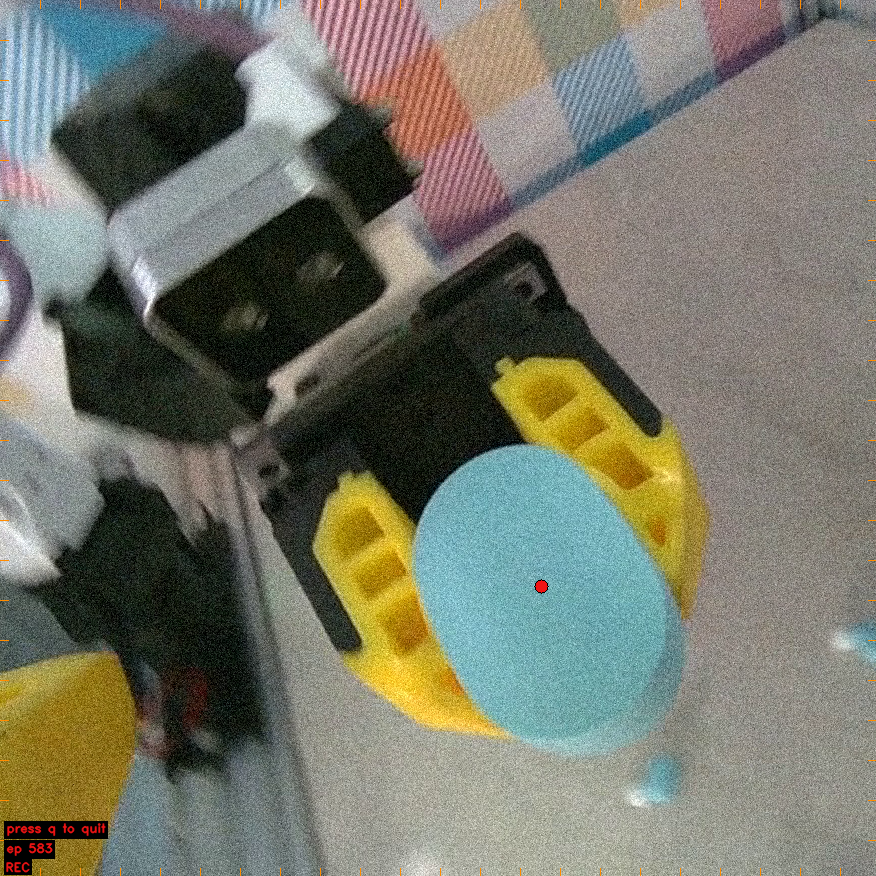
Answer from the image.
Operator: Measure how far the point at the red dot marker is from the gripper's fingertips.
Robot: ~1.8 inches
